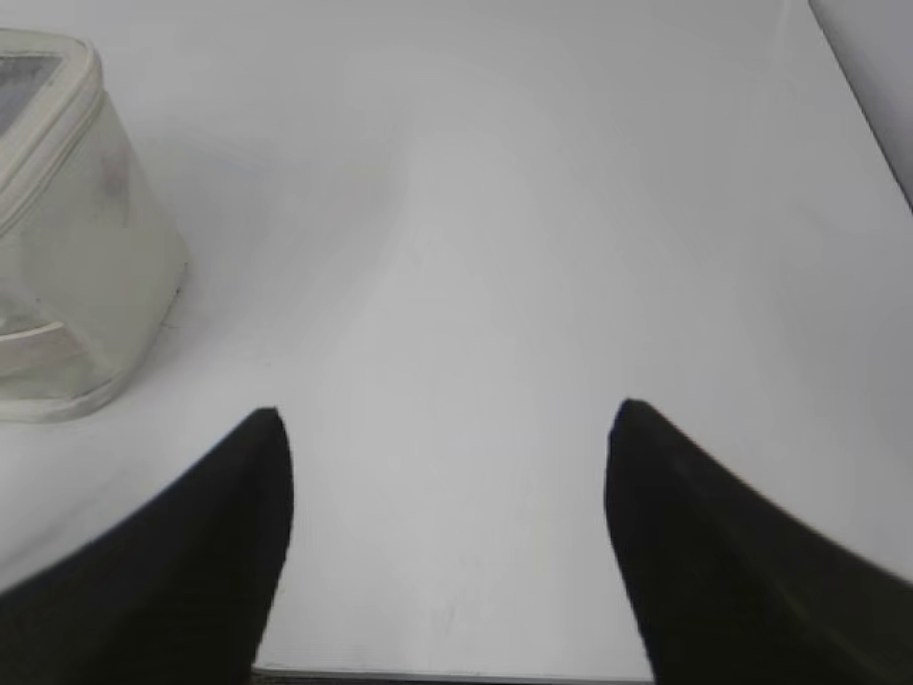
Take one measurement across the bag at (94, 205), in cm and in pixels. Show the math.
Actual size ≈ 17.7 cm
Edge pixels: (94, 50), (94, 410)
Size in the image = 410 - 50 = 360 px
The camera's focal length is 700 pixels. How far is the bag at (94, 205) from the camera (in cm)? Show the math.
Distance from the camera = focal length * actual size / size in the image = 700 * 17.7 / 360 = 34.4 cm
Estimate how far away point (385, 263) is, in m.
0.43
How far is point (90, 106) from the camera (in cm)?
31.3
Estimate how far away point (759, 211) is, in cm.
46.0
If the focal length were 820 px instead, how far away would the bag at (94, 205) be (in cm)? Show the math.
Distance from the camera = focal length * actual size / size in the image = 820 * 17.7 / 360 = 40.3 cm
